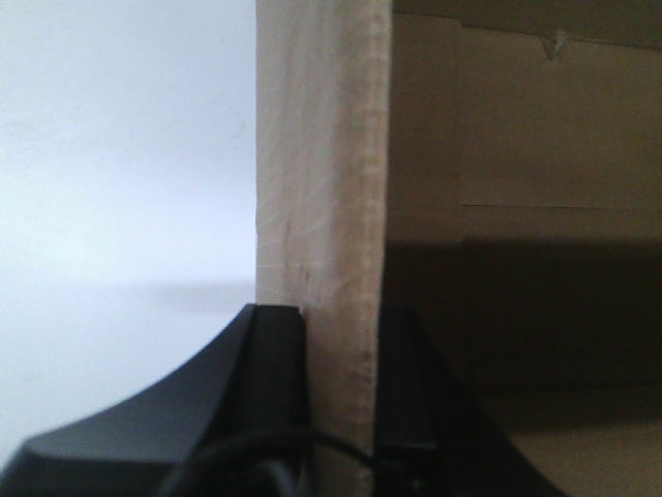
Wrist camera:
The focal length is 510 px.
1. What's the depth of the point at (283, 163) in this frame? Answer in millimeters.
The depth is 157 mm.
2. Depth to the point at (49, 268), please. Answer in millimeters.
374 mm.
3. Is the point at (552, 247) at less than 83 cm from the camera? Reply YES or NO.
YES
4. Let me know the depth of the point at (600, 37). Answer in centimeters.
Estimated at 38.7 cm.
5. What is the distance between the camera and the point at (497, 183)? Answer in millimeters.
Close to 358 mm.
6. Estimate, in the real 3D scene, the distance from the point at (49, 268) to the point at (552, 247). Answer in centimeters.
Roughly 36.4 cm in a straight line.
